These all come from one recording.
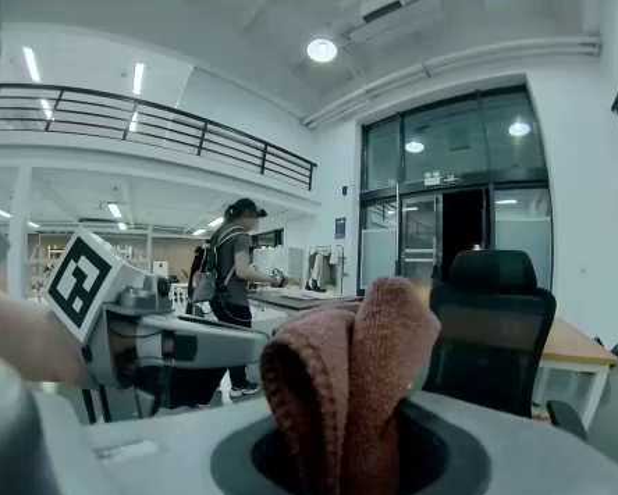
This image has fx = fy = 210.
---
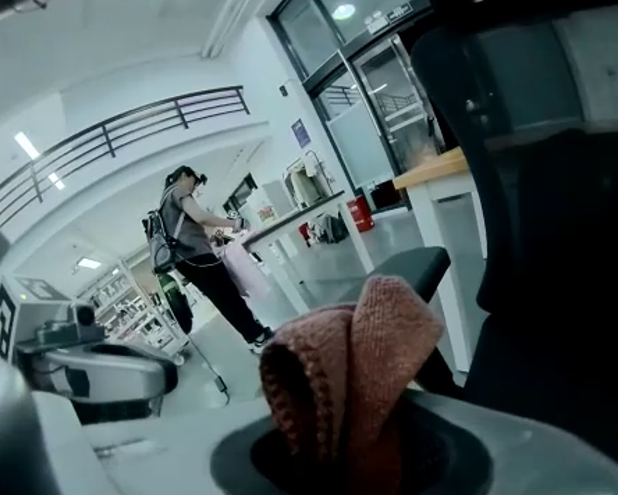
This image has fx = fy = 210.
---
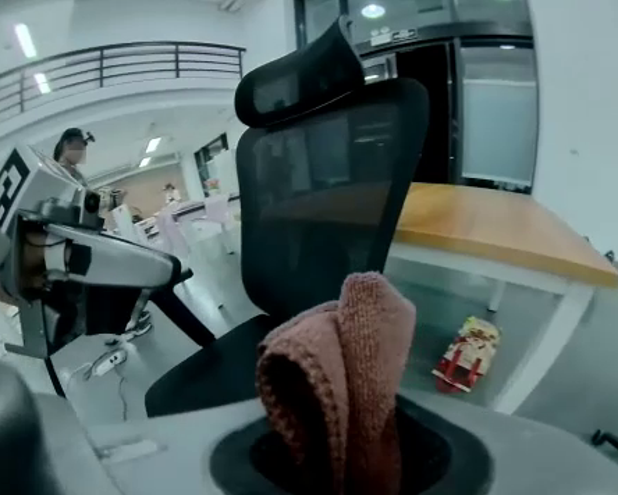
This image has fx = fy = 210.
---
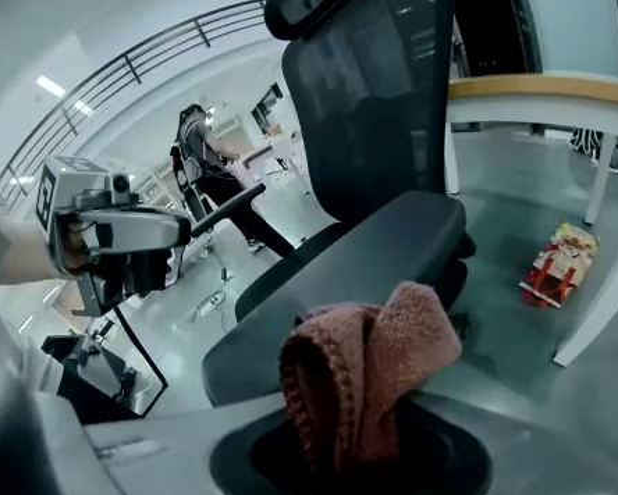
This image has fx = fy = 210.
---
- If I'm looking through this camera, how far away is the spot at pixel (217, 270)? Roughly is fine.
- About 8 feet.
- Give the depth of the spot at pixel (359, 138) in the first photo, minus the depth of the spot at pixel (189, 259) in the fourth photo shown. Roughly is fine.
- 3 feet.
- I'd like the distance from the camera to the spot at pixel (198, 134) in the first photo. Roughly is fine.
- About 11 feet.
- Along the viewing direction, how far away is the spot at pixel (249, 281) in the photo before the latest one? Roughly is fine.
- About 2 feet.
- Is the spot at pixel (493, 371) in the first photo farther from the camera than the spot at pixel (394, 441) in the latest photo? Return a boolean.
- True
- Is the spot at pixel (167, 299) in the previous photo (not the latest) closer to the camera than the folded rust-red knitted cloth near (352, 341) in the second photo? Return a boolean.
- False
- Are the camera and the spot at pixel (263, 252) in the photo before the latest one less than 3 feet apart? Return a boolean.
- True
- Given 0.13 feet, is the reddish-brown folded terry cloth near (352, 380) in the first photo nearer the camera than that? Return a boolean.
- False
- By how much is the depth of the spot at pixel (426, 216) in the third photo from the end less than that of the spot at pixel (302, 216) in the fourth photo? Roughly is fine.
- 6 feet.
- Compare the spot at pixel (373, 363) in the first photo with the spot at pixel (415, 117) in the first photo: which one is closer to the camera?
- The spot at pixel (373, 363) in the first photo.
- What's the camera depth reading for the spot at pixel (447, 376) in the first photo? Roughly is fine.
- About 2 feet.
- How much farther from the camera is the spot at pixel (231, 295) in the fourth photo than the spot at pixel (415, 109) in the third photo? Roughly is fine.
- 5 feet.
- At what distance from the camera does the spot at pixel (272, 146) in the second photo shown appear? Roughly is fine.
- About 13 feet.
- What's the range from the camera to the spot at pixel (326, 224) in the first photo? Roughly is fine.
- About 15 feet.
